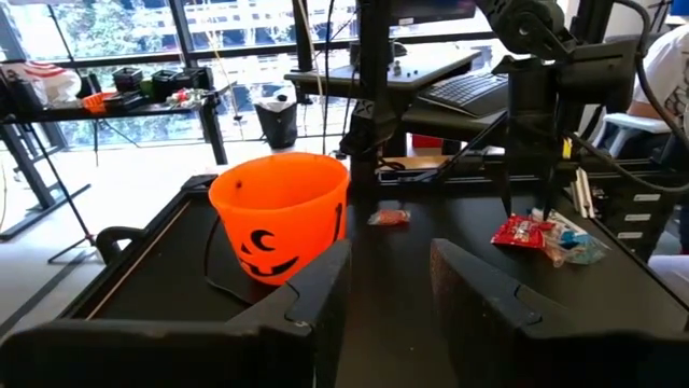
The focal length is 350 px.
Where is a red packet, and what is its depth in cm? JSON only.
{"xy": [520, 232], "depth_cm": 51.4}
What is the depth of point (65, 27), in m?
3.119
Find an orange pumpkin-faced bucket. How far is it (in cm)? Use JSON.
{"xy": [278, 197], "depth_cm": 53.8}
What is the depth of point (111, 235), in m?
0.556
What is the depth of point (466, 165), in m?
0.496
